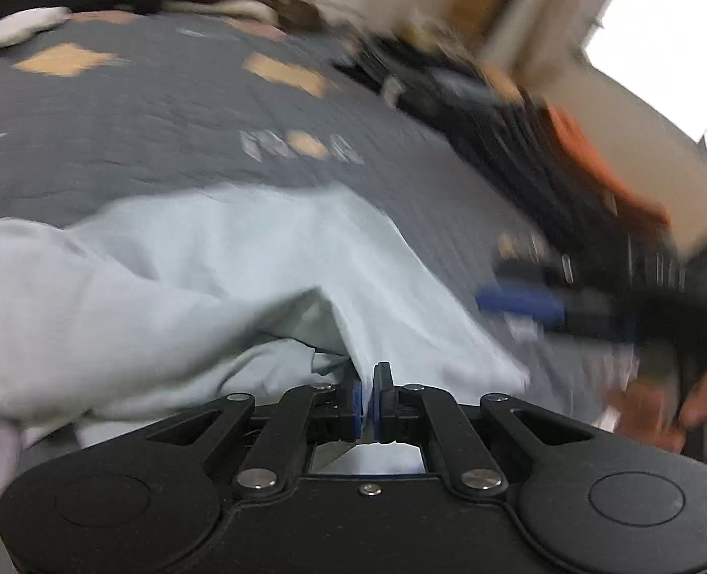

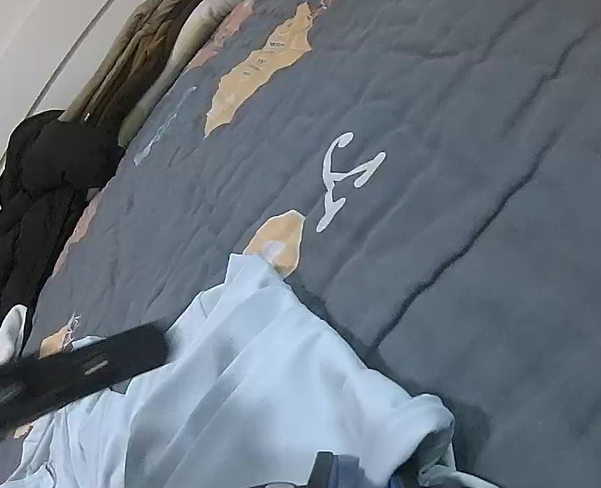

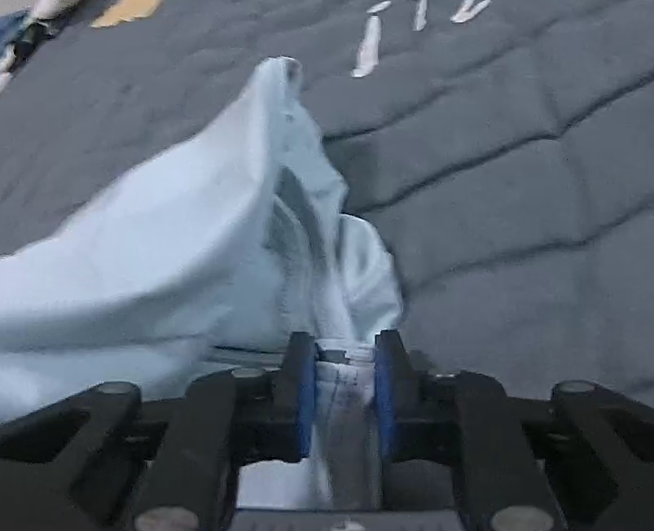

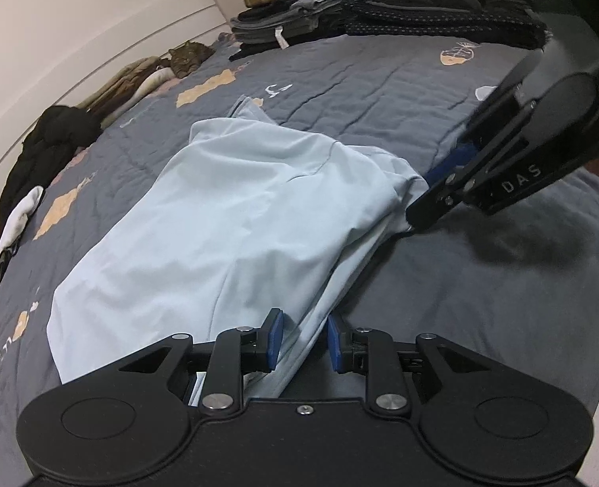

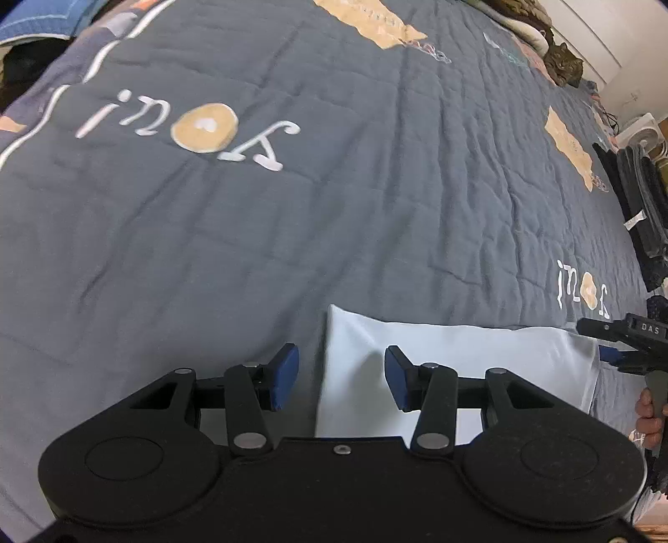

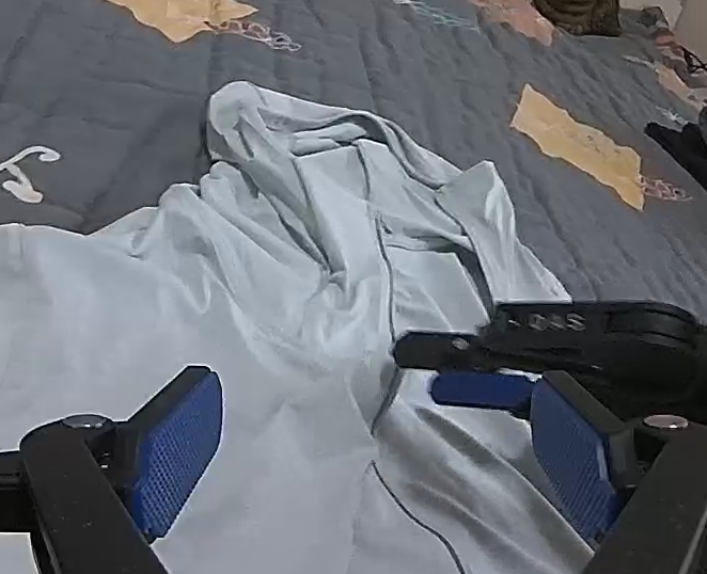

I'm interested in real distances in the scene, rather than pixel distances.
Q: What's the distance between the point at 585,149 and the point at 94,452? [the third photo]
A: 17.2 cm.
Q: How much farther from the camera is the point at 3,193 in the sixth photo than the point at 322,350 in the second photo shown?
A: 22.7 cm.
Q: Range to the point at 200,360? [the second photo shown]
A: 22.7 cm.
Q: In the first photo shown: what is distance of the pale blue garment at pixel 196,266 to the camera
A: 29.4 cm.
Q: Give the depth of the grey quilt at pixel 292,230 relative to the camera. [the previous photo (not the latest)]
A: 22.1 cm.
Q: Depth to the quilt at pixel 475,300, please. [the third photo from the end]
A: 14.4 cm.
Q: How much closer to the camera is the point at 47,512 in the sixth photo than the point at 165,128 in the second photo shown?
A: 81.4 cm.
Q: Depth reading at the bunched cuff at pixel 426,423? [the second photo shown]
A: 12.4 cm.
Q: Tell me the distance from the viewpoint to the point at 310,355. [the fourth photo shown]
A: 15.5 cm.
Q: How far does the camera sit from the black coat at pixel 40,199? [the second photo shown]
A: 123.4 cm.
